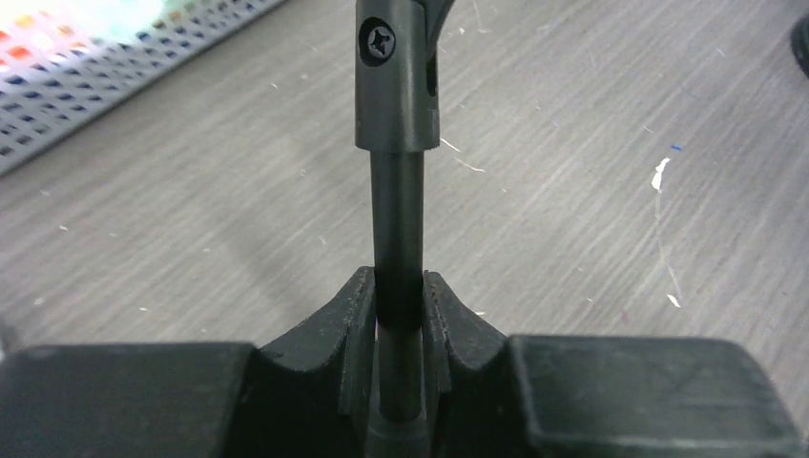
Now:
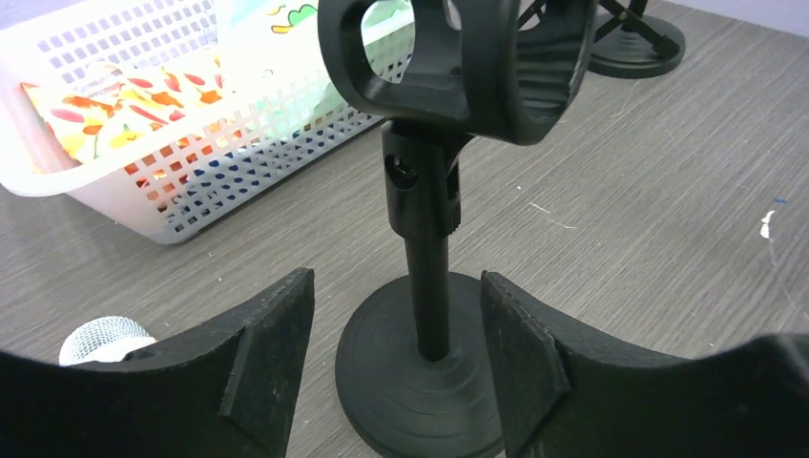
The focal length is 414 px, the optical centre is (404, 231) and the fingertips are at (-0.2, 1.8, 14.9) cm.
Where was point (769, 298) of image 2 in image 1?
[645, 251]
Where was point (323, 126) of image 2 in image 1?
[184, 21]
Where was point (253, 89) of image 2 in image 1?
out of view
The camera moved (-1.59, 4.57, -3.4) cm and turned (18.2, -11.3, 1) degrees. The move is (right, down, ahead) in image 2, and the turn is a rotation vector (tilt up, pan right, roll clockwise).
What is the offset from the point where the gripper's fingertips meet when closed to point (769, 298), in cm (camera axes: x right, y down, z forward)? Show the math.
In image 1: (645, 251)
Lens distortion: small
With the camera's turn undone = (645, 251) rotated by (-18.2, 11.3, -1) degrees = (798, 399)
Shift in y = 399 - 298 = 101 px
Pixels from centre = 399 - 231 = 168 px
Depth = (focal length × move down - pixels from centre × move ahead) / shift = (414 × 4.57 - 168 × (-3.4)) / 101 = (1891.98 - (-571.2)) / 101 = 2463.18 / 101 = 24.4 cm
Right of the camera ≈ 21.9 cm
Down from the camera ≈ 4.0 cm
From the fingertips = (right, down, depth) - fingertips = (21.9, 4.0, 24.4) - (-0.2, 1.8, 14.9) = (22.1, 2.2, 9.5) cm
Would the fingertips close on that exact spot? no
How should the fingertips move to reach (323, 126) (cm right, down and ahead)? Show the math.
In image 1: (184, 21)
Lens distortion: small
With the camera's turn undone = (184, 21) rotated by (-18.2, 11.3, -1) degrees = (293, 180)
Shift in y = 180 - 126 = 54 px
Pixels from centre = 180 - 231 = -51 px
Depth = (focal length × move down - pixels from centre × move ahead) / shift = (414 × 4.57 - (-51) × (-3.4)) / 54 = (1891.98 - 173.4) / 54 = 1718.58 / 54 = 31.8 cm
Right of the camera = (x - centre x) × depth / focal length = (323 - 404) × 31.8 / 414 = -6.2 cm
Down from the camera = (y - centre y) × depth / focal length = (126 - 231) × 31.8 / 414 = -8.1 cm
From the fingertips = (right, down, depth) - fingertips = (-6.2, -8.1, 31.8) - (-0.2, 1.8, 14.9) = (-6.0, -9.9, 16.9) cm
Would the fingertips close on that exact spot? no
